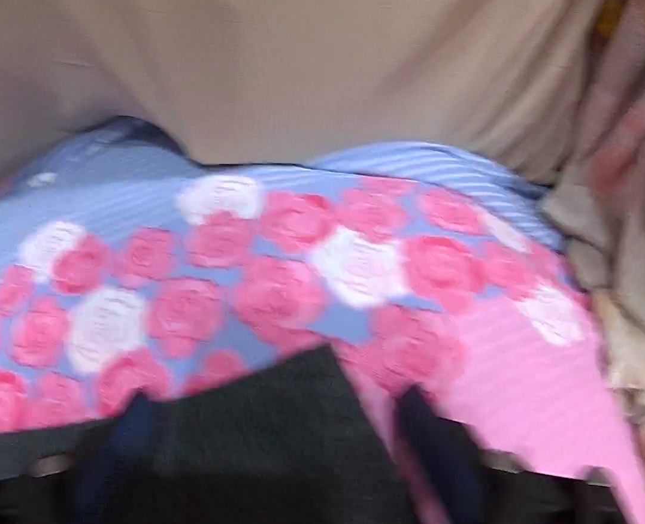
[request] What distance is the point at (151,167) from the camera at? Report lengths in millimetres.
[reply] Around 187 millimetres.
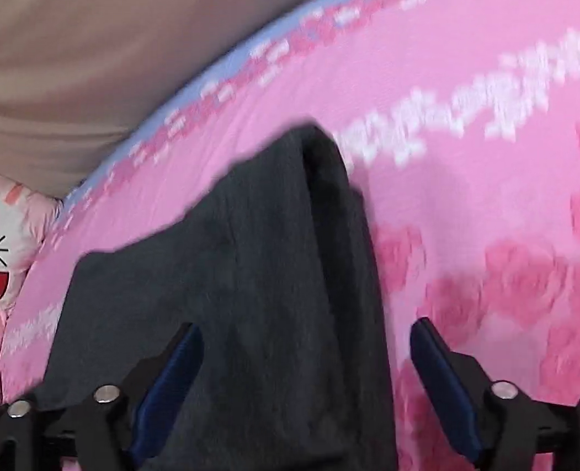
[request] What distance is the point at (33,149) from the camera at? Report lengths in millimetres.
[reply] Around 617 millimetres.
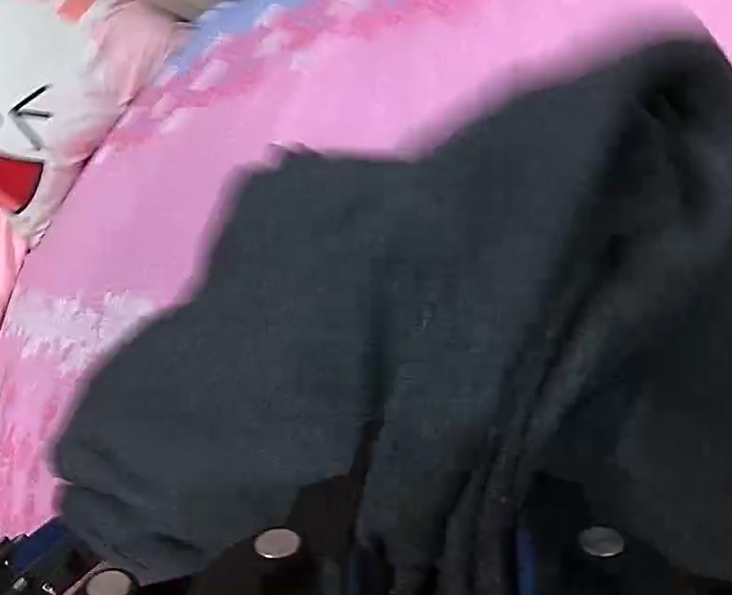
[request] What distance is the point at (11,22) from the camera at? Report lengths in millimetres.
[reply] Around 569 millimetres.
